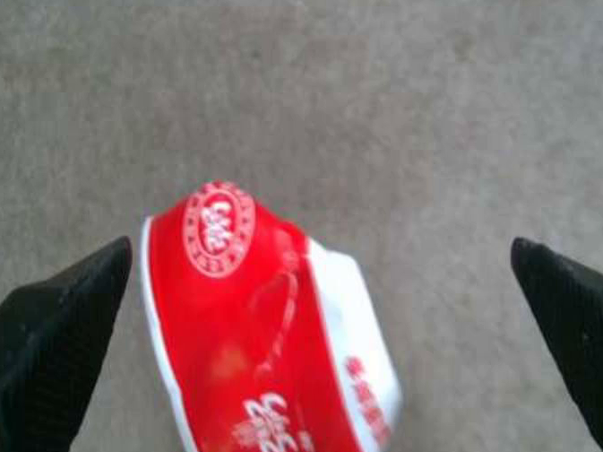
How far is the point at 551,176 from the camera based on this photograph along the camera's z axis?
1.000ft

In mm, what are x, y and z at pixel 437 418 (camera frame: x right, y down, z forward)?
(75, 80, 242)

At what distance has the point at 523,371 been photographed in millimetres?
264

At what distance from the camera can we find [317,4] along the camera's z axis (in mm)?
281

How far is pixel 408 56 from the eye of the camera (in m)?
0.292

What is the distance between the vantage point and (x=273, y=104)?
0.256 meters

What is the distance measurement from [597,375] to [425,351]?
0.519 ft

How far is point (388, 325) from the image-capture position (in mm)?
246

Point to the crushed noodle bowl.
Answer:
(270,364)

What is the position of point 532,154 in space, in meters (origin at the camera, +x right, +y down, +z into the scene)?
(0.157, -0.036, 0.304)

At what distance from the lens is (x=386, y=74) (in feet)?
0.932

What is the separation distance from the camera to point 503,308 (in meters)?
0.269

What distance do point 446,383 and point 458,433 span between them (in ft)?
0.069

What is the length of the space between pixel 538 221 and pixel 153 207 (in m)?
0.242

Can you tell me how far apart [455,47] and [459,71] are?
1.3cm
